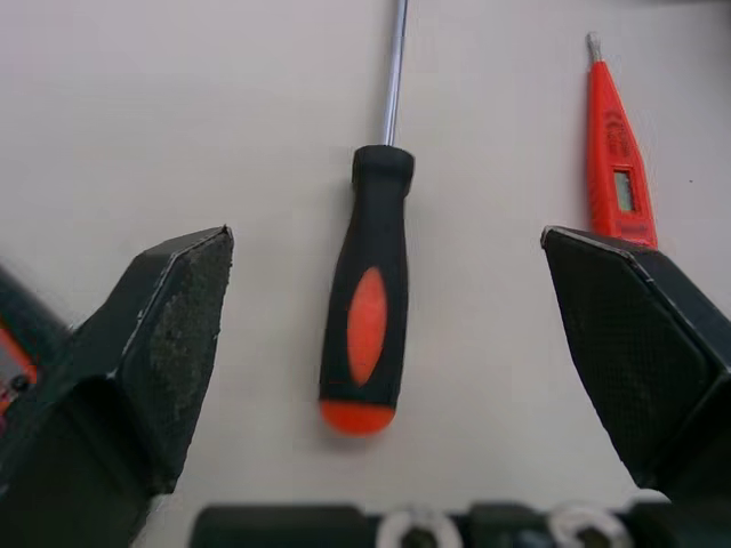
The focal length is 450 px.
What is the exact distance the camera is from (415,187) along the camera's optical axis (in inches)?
6.57

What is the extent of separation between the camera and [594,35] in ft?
0.660

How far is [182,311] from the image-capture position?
0.228 ft

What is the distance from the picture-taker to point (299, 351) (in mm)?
141

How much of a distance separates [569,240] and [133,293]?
0.255 feet

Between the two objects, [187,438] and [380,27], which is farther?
[380,27]

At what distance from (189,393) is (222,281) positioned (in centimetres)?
2.7

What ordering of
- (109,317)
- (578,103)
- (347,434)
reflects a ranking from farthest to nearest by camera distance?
(578,103), (347,434), (109,317)

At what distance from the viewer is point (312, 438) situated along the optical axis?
5.17 inches

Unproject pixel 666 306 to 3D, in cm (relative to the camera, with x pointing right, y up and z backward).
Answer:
(4.2, -0.5, -6.1)

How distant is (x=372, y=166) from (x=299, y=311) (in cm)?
5.7

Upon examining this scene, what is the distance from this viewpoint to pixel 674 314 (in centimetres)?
6.0

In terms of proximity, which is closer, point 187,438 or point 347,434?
point 187,438

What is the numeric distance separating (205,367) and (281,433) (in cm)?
6.1

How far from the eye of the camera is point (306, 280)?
152 mm

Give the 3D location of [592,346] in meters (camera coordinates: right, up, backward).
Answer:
(0.040, -0.013, -0.078)

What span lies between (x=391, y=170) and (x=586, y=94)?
9.9 cm

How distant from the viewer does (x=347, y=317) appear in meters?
0.137

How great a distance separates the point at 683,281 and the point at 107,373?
0.079 m

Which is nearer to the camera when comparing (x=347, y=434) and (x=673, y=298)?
(x=673, y=298)

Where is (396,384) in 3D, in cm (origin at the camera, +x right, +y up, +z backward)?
(0.9, -3.2, -13.1)

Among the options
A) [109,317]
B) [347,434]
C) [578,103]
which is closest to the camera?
[109,317]

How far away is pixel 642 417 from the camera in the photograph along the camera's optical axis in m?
0.065
